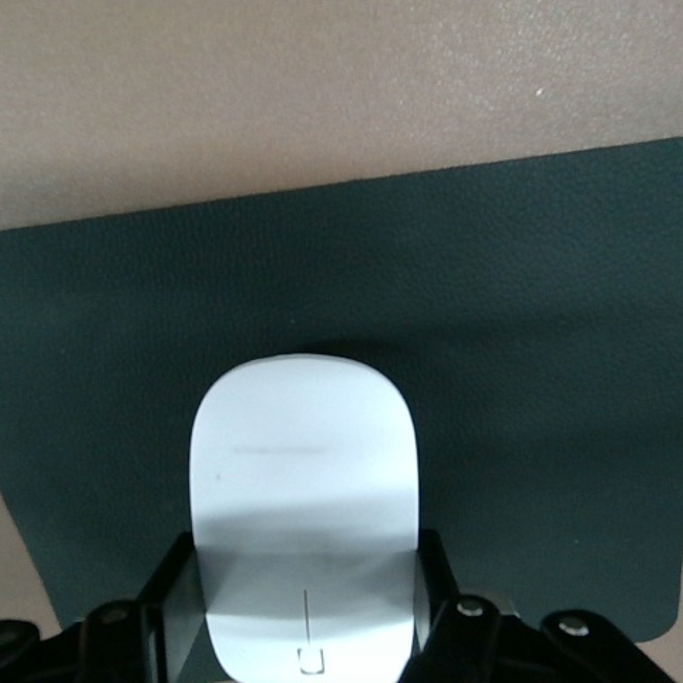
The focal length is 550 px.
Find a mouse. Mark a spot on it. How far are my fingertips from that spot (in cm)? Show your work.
Where the fingertips would meet: at (309, 556), depth ≈ 16.4 cm
Mouse: at (303, 468), depth ≈ 14.1 cm
Forward = object depth - fingertip depth = 14.1 - 16.4 = -2.3 cm
Right of the fingertips ≈ 0.0 cm
Down from the fingertips ≈ -3.1 cm
Distance = √(forward² + right² + down²) = √((-2.3)² + 0.0² + (-3.1)²) = 3.9 cm
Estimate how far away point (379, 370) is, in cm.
15.3
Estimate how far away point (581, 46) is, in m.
0.125
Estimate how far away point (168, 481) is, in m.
0.166
